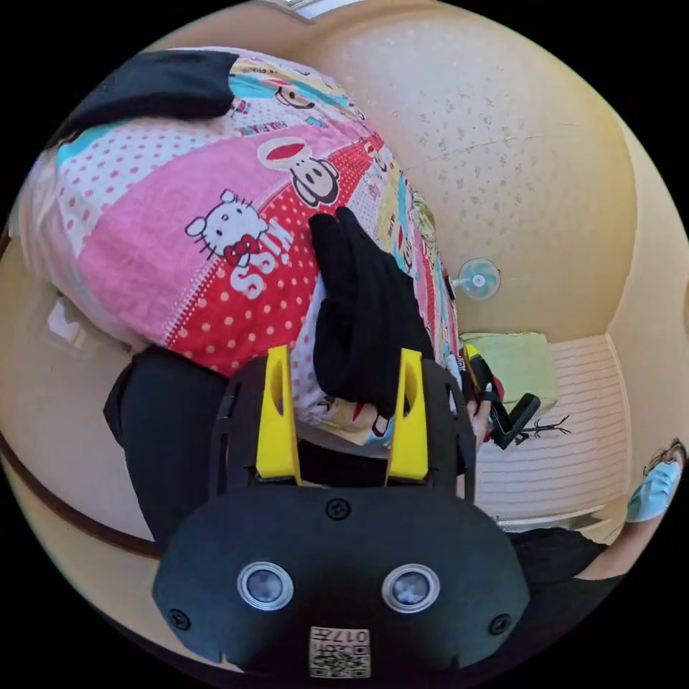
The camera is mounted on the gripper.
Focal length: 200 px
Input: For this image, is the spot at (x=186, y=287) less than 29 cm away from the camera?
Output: Yes
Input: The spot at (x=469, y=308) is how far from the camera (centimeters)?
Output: 218.0 cm
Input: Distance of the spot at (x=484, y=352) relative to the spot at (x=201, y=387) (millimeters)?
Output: 2797 mm
